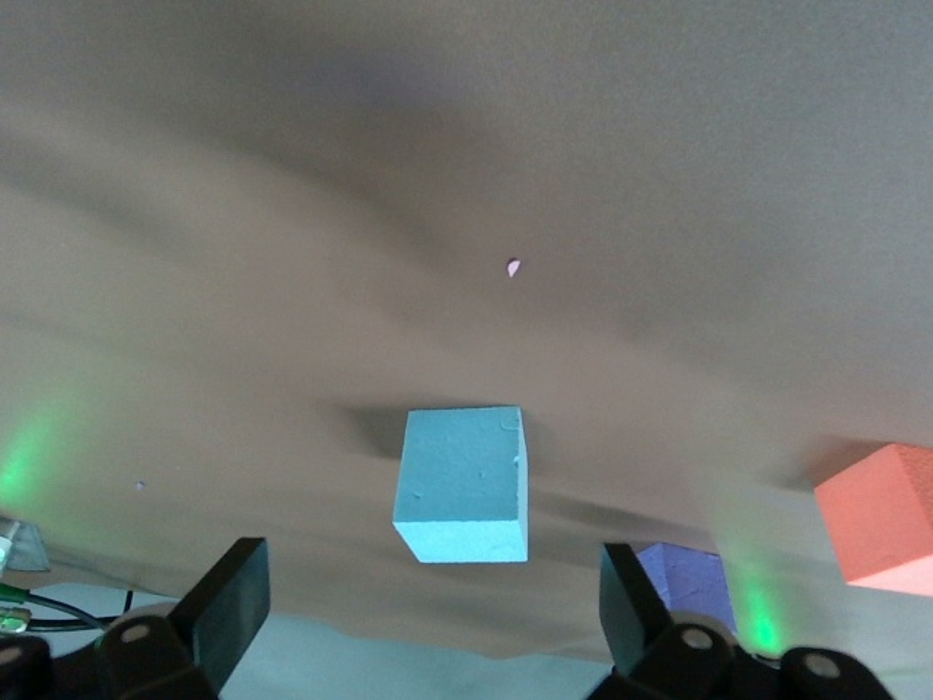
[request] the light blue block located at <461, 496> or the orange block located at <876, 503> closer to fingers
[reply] the light blue block
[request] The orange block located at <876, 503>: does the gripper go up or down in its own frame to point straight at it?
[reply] down
